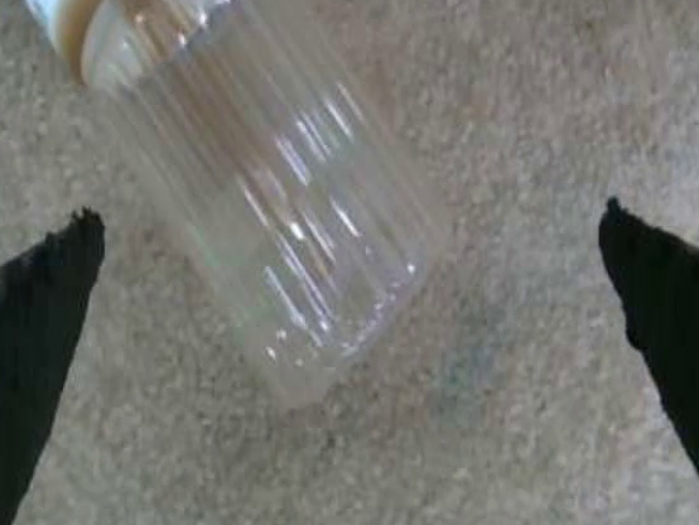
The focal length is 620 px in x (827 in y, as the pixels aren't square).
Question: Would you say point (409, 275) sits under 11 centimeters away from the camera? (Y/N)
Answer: N

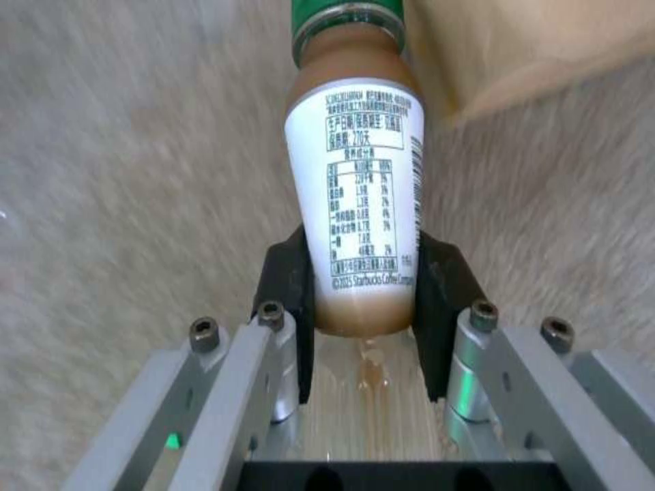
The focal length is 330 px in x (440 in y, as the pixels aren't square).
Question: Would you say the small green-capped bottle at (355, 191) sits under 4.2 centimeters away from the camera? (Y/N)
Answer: N

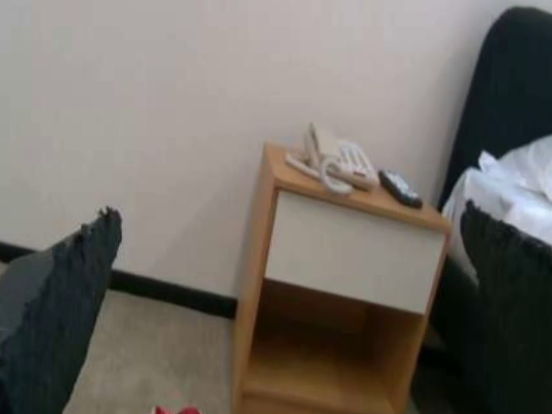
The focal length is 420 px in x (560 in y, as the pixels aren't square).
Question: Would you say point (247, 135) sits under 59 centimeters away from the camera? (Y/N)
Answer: N

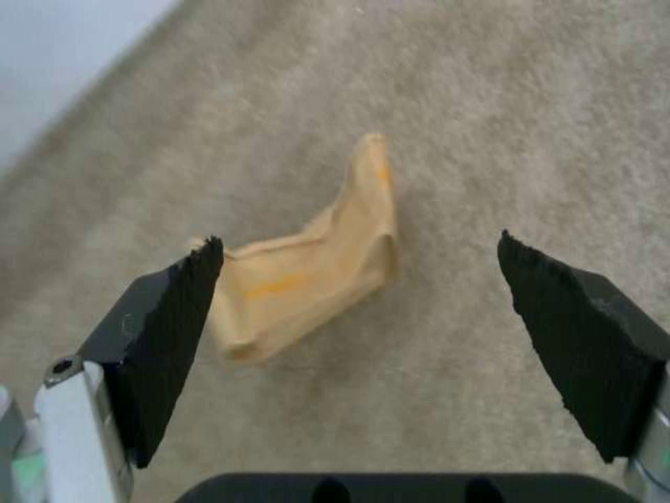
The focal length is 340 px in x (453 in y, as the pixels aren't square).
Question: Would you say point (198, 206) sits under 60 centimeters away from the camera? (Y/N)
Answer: Y

